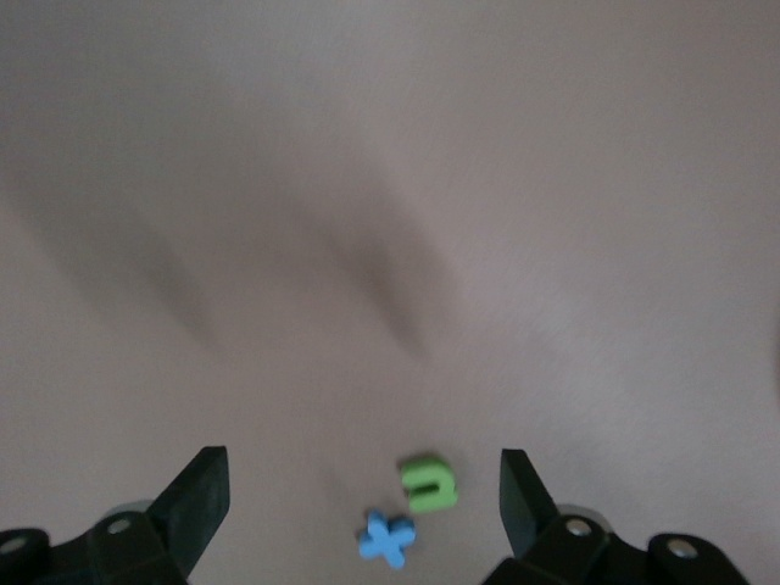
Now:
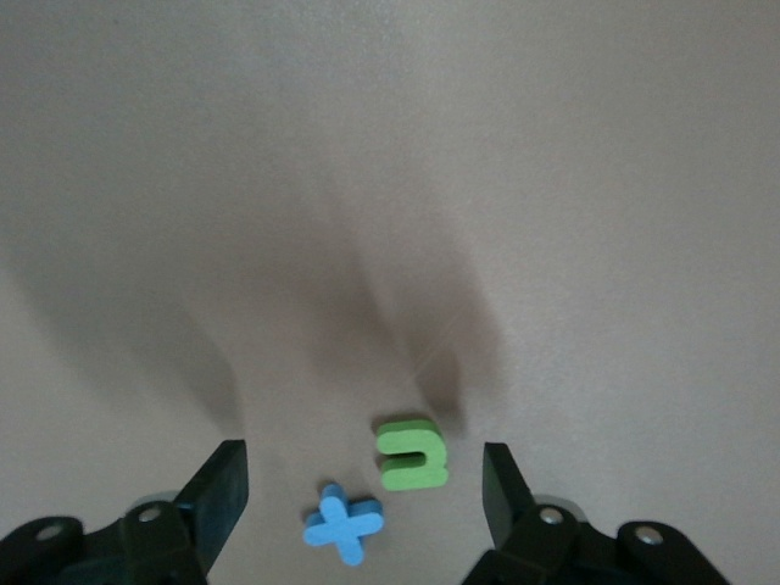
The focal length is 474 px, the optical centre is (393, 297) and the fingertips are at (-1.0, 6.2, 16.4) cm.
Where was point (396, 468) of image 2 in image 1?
[418, 496]
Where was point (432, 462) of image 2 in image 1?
[443, 490]
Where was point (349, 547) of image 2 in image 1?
[393, 556]
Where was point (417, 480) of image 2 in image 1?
[434, 504]
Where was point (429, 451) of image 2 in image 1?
[441, 482]
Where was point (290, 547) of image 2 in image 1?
[350, 561]
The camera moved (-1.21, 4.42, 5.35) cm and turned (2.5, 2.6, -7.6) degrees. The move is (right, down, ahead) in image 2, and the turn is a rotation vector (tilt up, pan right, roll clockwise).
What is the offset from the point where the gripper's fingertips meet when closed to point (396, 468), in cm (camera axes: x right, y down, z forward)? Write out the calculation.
Match in image 1: (418, 496)
Lens distortion: small
Without the rotation = (418, 496) rotated by (-2.5, -2.6, 7.6) degrees = (368, 521)
Parallax in y = 521 - 468 = 53 px
Pixels from centre = 521 - 297 = 224 px
Depth = (focal length * move down - pixels from centre * move ahead) / parallax = (474 * 4.42 - 224 * 5.35) / 53 = (2095.08 - 1198.4) / 53 = 896.68 / 53 = 16.9 cm
Right of the camera = (x - centre x) * depth / focal length = (396 - 393) * 16.9 / 474 = 0.1 cm
Down from the camera = (y - centre y) * depth / focal length = (468 - 297) * 16.9 / 474 = 6.1 cm
From the fingertips = (right, down, depth) - fingertips = (0.1, 6.1, 16.9) - (-1.0, 6.2, 16.4) = (1.1, -0.1, 0.5) cm
Would closing now pinch that exact spot? maybe
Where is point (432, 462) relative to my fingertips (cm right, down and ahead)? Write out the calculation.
Match in image 1: (443, 490)
Lens distortion: small
Without the rotation = (443, 490) rotated by (-2.5, -2.6, 7.6) degrees = (394, 518)
Parallax in y = 518 - 462 = 56 px
Pixels from centre = 518 - 297 = 221 px
Depth = (focal length * move down - pixels from centre * move ahead) / parallax = (474 * 4.42 - 221 * 5.35) / 56 = (2095.08 - 1182.35) / 56 = 912.73 / 56 = 16.3 cm
Right of the camera = (x - centre x) * depth / focal length = (432 - 393) * 16.3 / 474 = 1.3 cm
Down from the camera = (y - centre y) * depth / focal length = (462 - 297) * 16.3 / 474 = 5.7 cm
From the fingertips = (right, down, depth) - fingertips = (1.3, 5.7, 16.3) - (-1.0, 6.2, 16.4) = (2.3, -0.5, -0.1) cm
Would closing now pinch that exact spot? maybe
